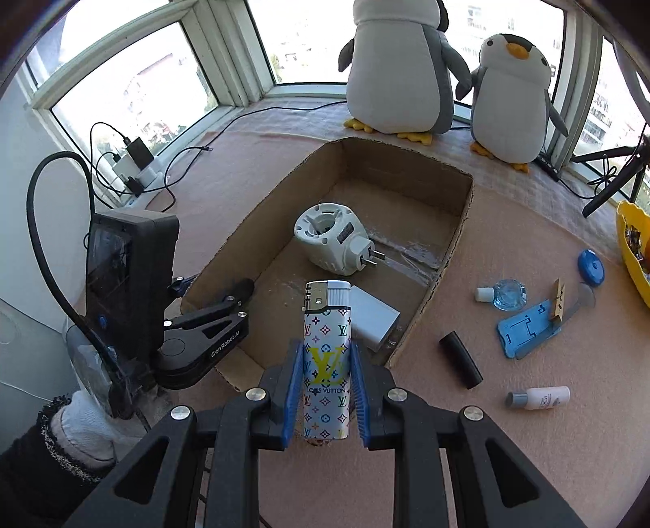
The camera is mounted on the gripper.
> Depth comparison between point (261,332) and point (321,451): which is farther?
point (261,332)
> Looking at this photo, is point (531,191) farther from the camera than point (202,121)? True or false?
false
> Point (187,267) is how far from the camera? Roughly is fine. Spell it out.
two hundred ninety-five millimetres
